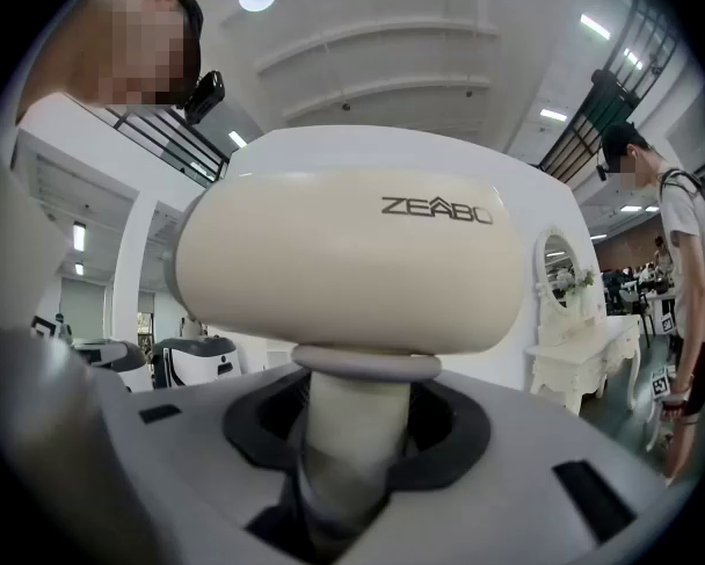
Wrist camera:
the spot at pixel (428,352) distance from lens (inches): 2.7
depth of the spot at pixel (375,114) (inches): 121.3
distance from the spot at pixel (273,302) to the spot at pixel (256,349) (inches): 64.6
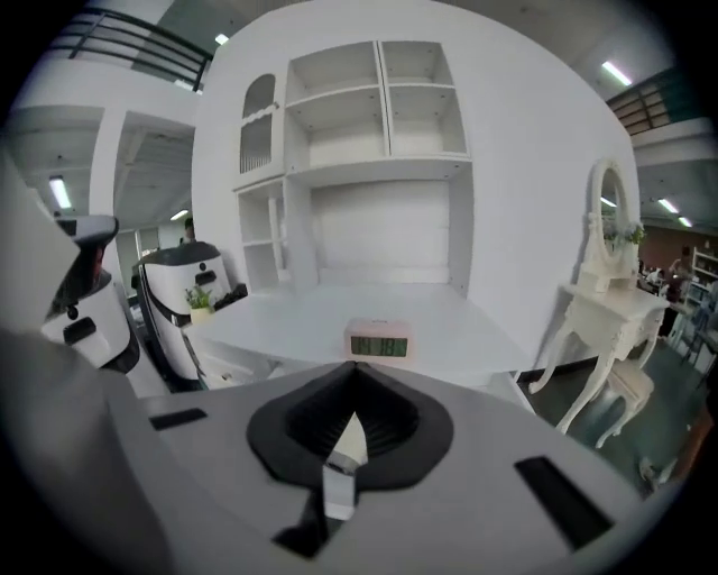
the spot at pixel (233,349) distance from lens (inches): 15.1
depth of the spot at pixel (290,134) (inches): 21.7
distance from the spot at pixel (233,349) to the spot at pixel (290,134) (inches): 32.6
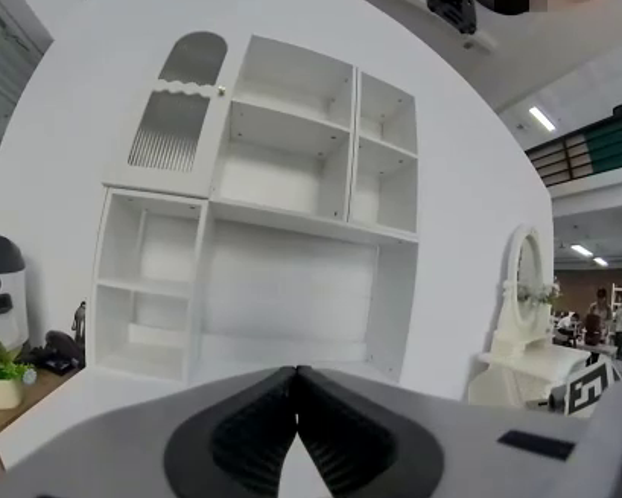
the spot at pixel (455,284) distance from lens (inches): 43.2
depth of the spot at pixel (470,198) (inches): 46.5
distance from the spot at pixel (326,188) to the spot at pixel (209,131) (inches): 17.9
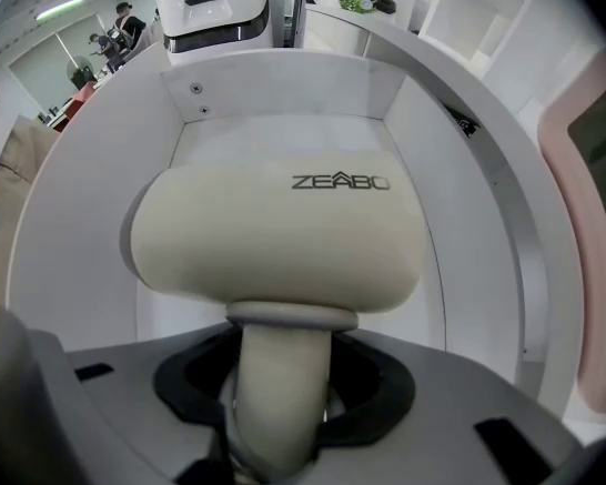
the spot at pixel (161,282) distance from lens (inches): 2.2
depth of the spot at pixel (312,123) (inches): 7.2
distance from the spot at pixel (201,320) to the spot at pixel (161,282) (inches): 3.0
